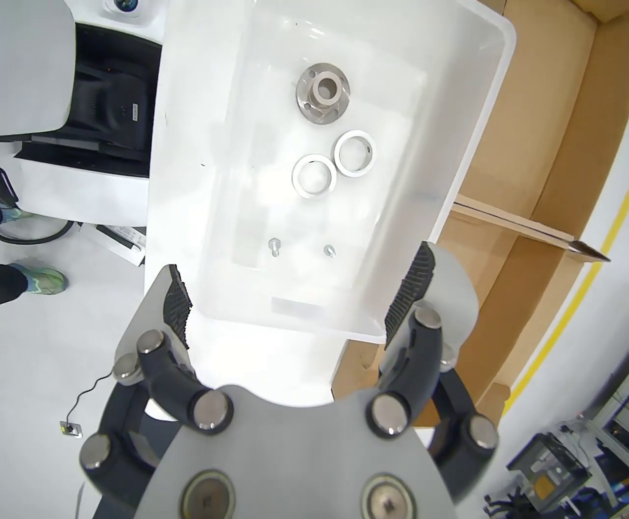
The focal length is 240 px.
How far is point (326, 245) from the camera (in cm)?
30.0
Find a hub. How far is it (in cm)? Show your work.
Location: (322, 93)
Edges: (295, 93), (350, 93)
Size in the image = 350 − 295 = 55 px
Physical size ≈ 5.6 cm
Distance = focal length × physical size ÷ size in the image = 240 × 5.6 ÷ 55 = 24.4 cm
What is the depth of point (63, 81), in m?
0.242
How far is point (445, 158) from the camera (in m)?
0.210
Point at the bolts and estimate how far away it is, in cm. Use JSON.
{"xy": [273, 245], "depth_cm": 29.1}
